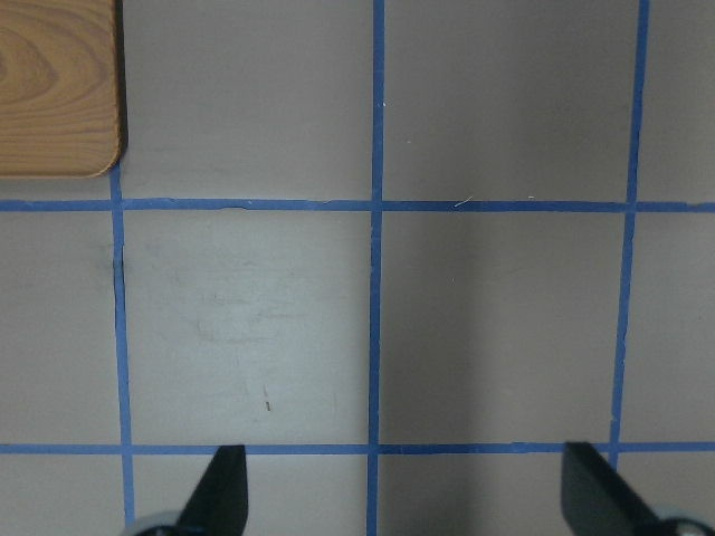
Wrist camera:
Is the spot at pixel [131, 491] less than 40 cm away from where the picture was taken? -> no
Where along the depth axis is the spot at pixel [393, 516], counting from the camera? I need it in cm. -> 51.8 cm
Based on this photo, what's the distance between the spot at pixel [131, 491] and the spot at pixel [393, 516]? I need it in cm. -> 26.1 cm
